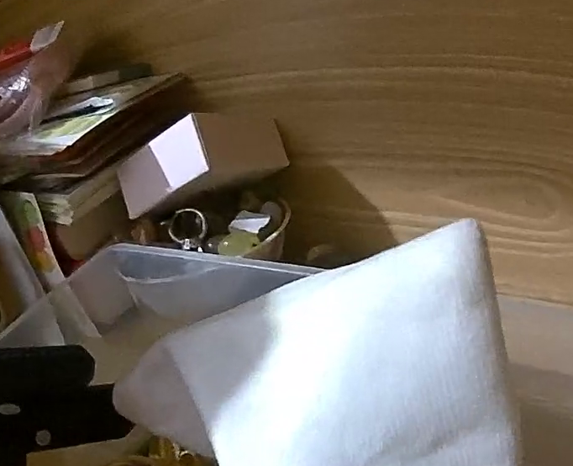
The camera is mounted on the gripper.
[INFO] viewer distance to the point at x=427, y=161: 280 millimetres.
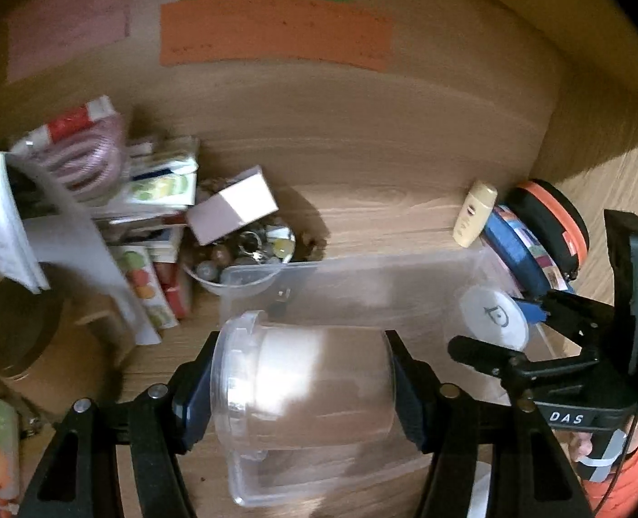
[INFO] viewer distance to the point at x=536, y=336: 185 millimetres.
